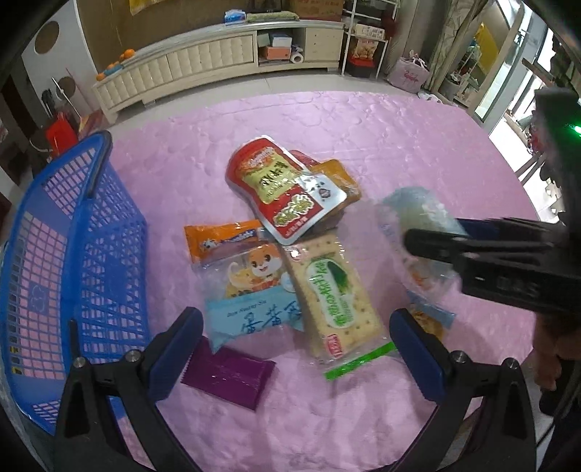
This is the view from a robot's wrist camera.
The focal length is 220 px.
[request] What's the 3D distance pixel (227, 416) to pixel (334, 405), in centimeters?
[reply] 10.7
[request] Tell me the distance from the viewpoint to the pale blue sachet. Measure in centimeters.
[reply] 18.0
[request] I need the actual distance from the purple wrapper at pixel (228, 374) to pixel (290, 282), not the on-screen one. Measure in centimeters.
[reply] 11.0
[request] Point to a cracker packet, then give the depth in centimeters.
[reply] (334, 294), 19.2 centimetres
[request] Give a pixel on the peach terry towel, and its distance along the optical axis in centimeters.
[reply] peach terry towel not visible
